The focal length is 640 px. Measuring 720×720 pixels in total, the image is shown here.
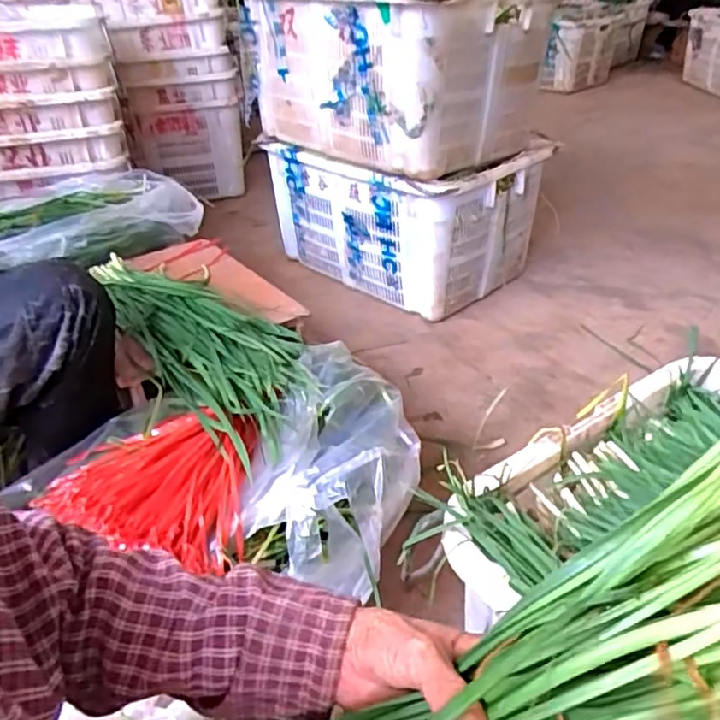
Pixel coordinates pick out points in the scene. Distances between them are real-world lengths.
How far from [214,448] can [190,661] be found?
507 millimetres

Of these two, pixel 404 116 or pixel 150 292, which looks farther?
pixel 404 116

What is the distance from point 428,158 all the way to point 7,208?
2.851 feet

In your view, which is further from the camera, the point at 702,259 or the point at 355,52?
the point at 702,259

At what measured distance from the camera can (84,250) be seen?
49.10 inches

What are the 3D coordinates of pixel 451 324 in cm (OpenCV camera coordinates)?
(22.7, -8.8, 160.2)

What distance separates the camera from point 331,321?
1652 mm

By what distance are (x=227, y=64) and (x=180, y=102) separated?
0.596ft

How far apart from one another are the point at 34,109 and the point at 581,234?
5.023 feet

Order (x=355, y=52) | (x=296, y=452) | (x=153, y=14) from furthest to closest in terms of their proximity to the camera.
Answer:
(x=153, y=14) → (x=355, y=52) → (x=296, y=452)

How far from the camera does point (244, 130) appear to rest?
6.347 feet

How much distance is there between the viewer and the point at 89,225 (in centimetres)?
125.8

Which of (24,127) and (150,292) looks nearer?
(150,292)

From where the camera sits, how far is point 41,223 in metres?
1.254

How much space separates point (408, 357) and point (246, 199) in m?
0.955

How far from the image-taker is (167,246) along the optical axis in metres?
1.328

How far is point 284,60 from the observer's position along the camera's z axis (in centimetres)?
138.3

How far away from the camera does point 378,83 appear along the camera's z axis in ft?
4.090

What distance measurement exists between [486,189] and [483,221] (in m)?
0.089

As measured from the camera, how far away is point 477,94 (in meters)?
1.305

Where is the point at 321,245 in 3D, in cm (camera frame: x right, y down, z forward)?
(-10.5, -30.8, 173.6)

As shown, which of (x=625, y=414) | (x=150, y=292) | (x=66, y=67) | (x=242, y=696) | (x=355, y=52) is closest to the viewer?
(x=242, y=696)

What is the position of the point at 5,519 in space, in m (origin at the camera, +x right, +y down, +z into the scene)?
(-0.199, 0.090, 0.362)
